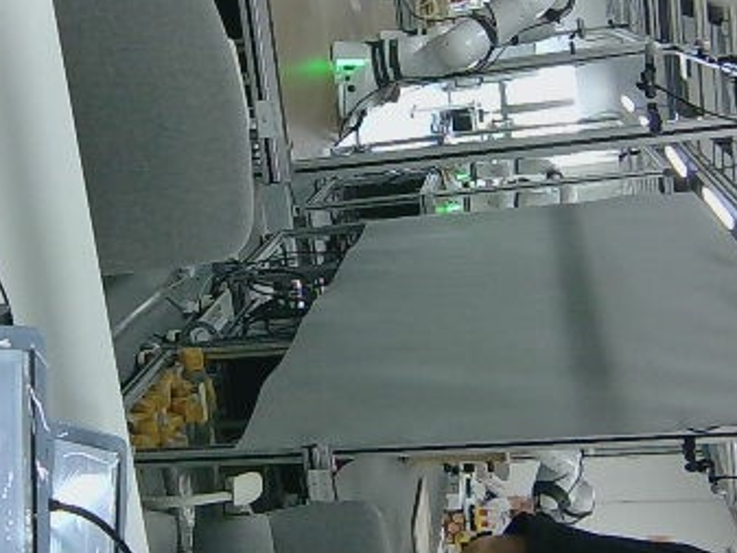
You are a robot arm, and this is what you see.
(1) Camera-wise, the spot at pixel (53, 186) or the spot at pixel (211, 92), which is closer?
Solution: the spot at pixel (53, 186)
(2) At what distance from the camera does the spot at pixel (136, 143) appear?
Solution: roughly 4.1 feet
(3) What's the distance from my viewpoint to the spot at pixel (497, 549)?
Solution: roughly 4.7 feet
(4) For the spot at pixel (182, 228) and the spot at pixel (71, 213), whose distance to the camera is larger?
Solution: the spot at pixel (182, 228)
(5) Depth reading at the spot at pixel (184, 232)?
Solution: roughly 4.3 feet
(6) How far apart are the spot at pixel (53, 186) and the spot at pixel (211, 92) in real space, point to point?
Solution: roughly 0.9 feet
